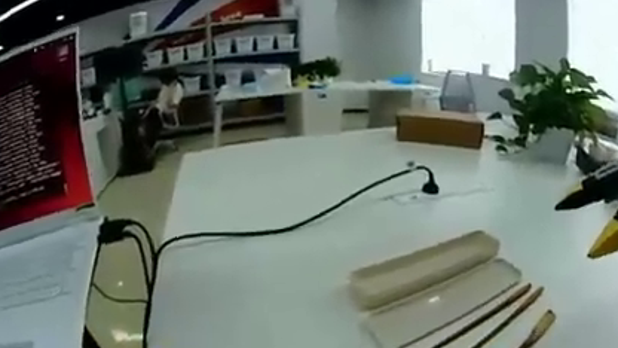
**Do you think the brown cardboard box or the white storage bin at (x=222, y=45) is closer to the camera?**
the brown cardboard box

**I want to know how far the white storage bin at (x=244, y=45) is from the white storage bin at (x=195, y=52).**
35.1 in

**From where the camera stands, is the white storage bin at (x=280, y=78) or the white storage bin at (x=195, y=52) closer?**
the white storage bin at (x=280, y=78)

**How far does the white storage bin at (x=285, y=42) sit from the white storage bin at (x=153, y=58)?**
96.2 in

